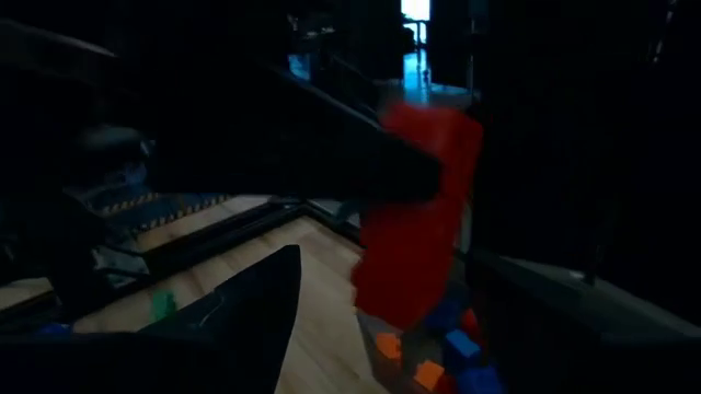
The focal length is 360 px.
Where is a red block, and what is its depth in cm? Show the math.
Pixel: (408, 230)
Edges: (373, 208), (459, 226)
Size in pixels = sqrt((459 - 373)^2 + (226 - 208)^2) = 88 px
True size ≈ 3.0 cm
Distance = focal length * true size / size in pixels = 360 * 3.0 / 88 = 12.3 cm
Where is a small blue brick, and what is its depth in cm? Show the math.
Pixel: (461, 349)
Edges: (443, 351), (479, 351)
Size in pixels = 479 - 443 = 36 px
True size ≈ 3.5 cm
Distance = focal length * true size / size in pixels = 360 * 3.5 / 36 = 35.0 cm
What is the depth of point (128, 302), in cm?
50.7
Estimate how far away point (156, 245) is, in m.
0.61
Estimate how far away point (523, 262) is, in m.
1.73
